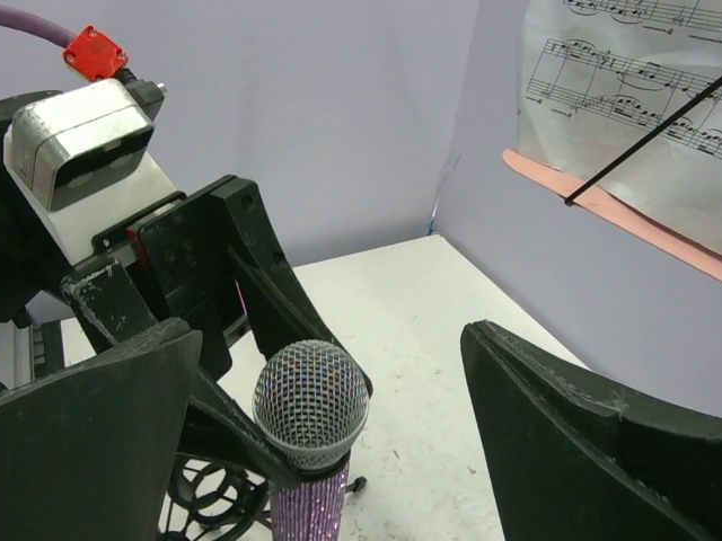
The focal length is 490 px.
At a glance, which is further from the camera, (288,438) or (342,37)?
(342,37)

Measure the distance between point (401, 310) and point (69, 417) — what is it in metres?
0.75

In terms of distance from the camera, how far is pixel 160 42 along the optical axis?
59.3 cm

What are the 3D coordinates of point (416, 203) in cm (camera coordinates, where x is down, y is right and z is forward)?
(-13.3, 11.0, 98.3)

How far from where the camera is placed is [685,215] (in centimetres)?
22.0

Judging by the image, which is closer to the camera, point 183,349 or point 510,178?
point 183,349

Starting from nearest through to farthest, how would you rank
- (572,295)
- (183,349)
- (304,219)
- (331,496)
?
(183,349) → (331,496) → (572,295) → (304,219)

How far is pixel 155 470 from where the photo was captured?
0.379 ft

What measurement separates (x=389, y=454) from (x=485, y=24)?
0.67 meters

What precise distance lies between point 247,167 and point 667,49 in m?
0.62

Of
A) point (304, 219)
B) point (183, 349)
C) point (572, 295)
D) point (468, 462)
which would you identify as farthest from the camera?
point (304, 219)

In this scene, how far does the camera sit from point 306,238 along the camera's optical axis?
35.18 inches

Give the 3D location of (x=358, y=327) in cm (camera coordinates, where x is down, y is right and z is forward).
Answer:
(8.9, -0.5, 76.9)

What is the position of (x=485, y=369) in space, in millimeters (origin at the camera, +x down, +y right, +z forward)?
(26, 33, 131)

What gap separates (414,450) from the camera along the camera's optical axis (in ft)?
2.00

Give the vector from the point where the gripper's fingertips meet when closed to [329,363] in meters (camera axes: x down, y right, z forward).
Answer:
(0.020, -0.003, 0.053)

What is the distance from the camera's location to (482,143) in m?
0.86

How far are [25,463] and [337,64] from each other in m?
0.74

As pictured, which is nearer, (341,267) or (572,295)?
(572,295)

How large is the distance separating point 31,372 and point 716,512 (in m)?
0.75

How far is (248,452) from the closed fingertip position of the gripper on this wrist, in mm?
86

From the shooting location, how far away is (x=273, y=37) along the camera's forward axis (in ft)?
2.16

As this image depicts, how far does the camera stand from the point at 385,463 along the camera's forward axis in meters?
0.59

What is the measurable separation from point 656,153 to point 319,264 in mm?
694

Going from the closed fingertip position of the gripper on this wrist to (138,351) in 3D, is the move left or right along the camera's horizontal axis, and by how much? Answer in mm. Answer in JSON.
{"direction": "left", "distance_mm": 42}

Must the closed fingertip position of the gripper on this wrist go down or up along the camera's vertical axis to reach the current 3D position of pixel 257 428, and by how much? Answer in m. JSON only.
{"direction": "down", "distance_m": 0.048}

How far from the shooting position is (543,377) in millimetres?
99
